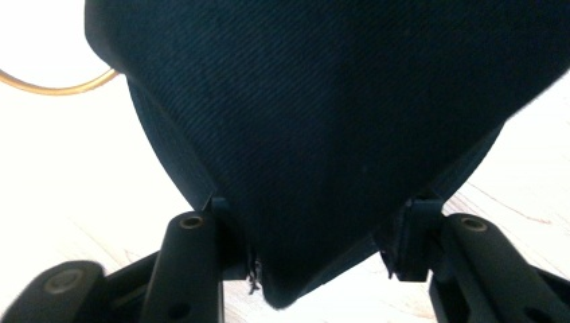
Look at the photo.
the pale wooden table at x=81, y=175 depth ... 21.6 cm
point x=20, y=222 range from camera ... 22.5 cm
estimated depth of point x=82, y=166 ... 21.5 cm
point x=531, y=259 distance to camera ... 20.3 cm
camera depth of point x=69, y=199 ... 22.0 cm
measured depth of point x=519, y=131 ... 18.9 cm
real distance the pale wooden table at x=81, y=175 to point x=174, y=201 ... 7.3 cm
depth at point x=174, y=201 ... 21.4 cm
